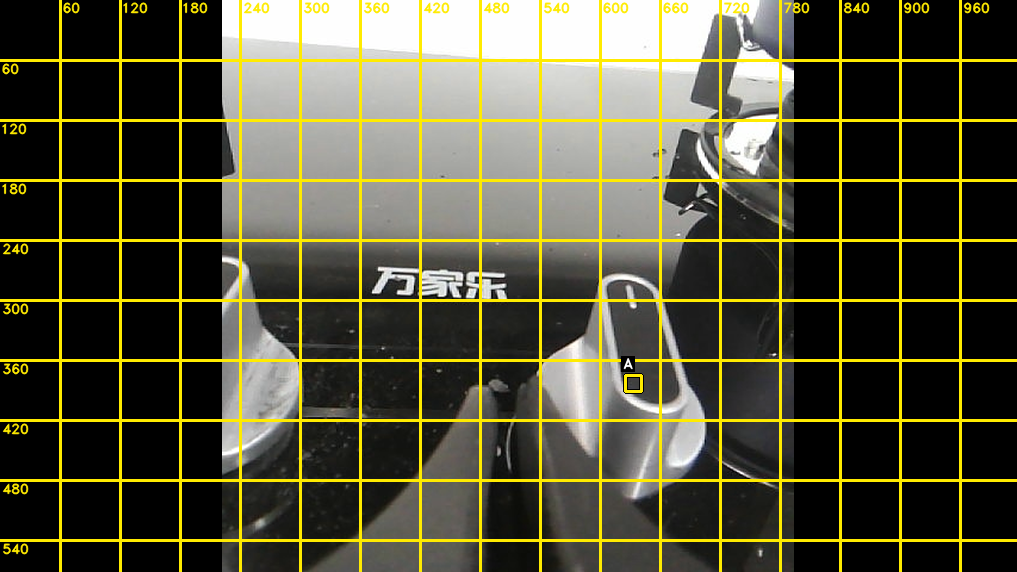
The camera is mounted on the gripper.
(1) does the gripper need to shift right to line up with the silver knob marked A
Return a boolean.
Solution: true
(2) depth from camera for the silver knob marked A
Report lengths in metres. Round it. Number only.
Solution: 0.12
